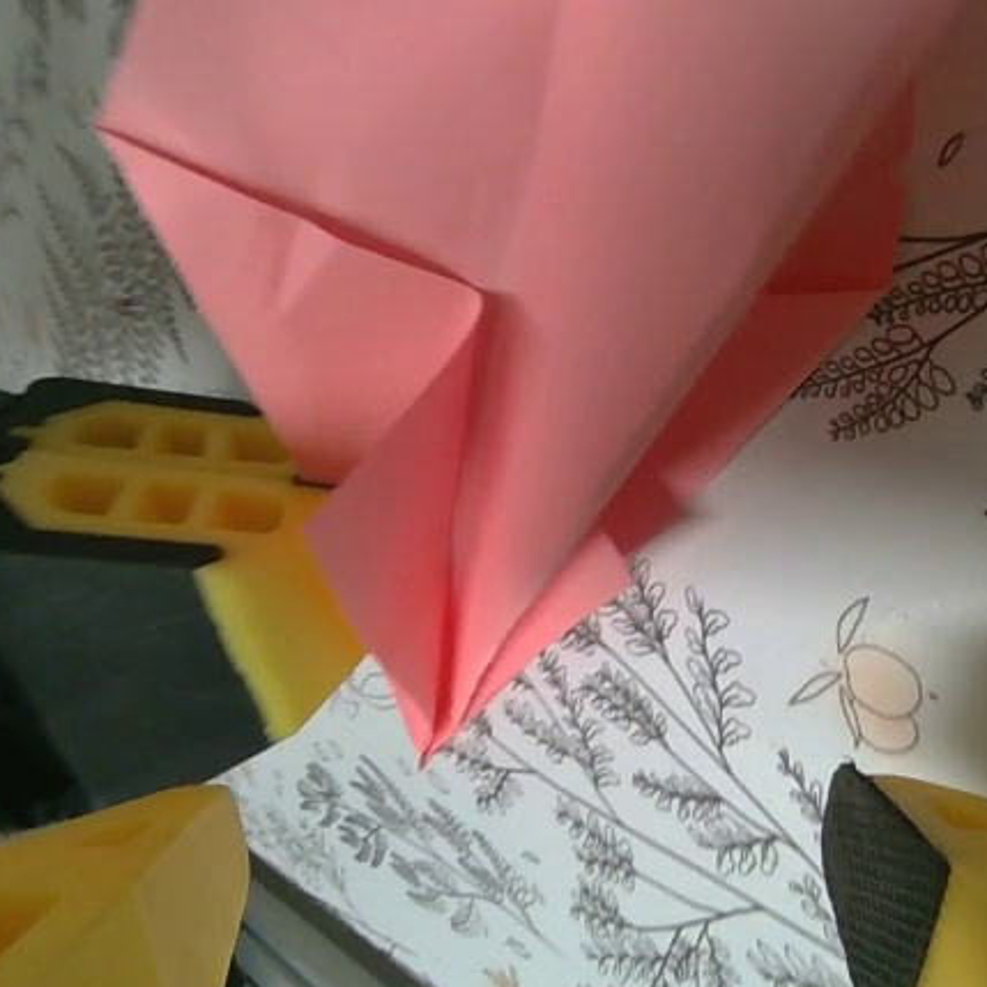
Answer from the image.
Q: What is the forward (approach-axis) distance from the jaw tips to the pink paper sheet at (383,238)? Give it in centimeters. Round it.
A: About 4 centimeters
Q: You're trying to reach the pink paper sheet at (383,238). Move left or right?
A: Left
